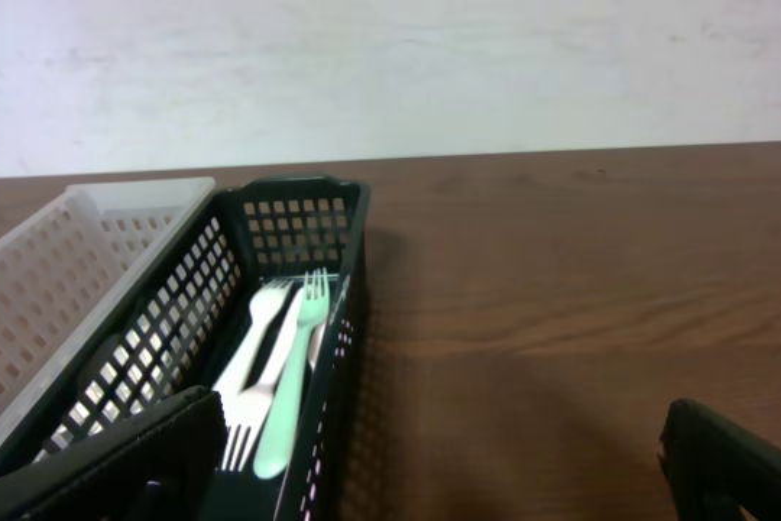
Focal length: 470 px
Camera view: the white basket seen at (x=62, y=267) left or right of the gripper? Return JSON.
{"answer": "left"}
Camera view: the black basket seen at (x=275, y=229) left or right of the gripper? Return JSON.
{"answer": "left"}
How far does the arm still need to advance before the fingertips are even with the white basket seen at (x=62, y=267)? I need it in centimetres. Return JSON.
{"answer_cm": 23.5}
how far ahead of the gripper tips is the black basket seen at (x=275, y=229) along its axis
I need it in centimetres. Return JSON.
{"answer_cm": 26.6}
